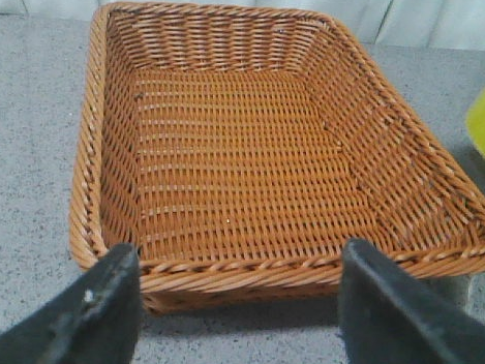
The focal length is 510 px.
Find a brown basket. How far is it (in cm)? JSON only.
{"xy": [249, 135], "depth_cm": 43.3}
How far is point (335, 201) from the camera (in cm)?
37.8
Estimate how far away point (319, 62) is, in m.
0.507
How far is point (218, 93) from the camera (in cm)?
47.7
